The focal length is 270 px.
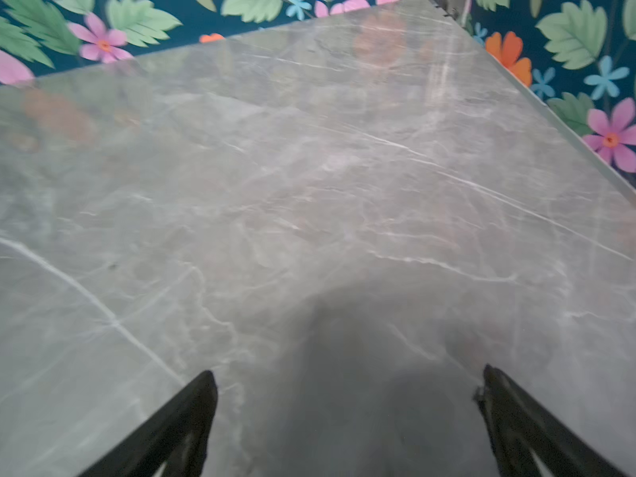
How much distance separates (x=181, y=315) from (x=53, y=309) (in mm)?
88

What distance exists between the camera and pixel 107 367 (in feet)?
0.527

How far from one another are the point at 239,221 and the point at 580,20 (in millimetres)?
331

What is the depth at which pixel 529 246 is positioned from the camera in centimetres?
15.8

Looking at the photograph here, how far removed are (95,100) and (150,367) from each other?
12.36 inches

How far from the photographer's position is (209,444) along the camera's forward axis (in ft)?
0.441

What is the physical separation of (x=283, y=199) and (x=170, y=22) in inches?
12.76

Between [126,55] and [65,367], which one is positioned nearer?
[65,367]

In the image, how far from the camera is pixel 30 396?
0.159 m

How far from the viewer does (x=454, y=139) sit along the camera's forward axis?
21.6cm

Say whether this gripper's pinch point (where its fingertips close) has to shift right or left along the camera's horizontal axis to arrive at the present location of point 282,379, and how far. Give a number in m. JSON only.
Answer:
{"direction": "left", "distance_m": 0.026}

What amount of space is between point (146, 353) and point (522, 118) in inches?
13.14

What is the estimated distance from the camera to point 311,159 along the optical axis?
22.3 cm

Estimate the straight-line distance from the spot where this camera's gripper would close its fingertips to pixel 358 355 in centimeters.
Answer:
5.1

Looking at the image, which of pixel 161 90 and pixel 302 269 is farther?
pixel 161 90

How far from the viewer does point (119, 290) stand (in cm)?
18.4

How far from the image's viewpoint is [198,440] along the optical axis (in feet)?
0.311

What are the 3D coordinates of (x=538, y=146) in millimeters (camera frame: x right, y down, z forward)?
(184, -71, 207)

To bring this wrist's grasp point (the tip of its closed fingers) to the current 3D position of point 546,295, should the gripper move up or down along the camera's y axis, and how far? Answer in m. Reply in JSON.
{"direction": "up", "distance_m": 0.019}

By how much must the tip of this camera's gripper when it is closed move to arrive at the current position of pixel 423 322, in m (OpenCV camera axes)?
(0.052, -0.006, 0.051)

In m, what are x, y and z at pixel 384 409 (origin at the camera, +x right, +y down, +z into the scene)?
(0.033, 0.078, 0.130)

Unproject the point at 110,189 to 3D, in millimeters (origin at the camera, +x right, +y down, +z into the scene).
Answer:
(-173, -39, 237)

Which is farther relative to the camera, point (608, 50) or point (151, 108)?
point (151, 108)

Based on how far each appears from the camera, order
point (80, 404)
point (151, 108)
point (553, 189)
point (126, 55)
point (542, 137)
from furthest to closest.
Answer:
point (126, 55)
point (151, 108)
point (542, 137)
point (553, 189)
point (80, 404)

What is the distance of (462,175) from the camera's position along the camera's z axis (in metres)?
0.195

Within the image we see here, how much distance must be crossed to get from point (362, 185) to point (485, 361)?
0.427 ft

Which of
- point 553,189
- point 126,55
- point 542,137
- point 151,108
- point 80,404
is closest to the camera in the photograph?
point 80,404
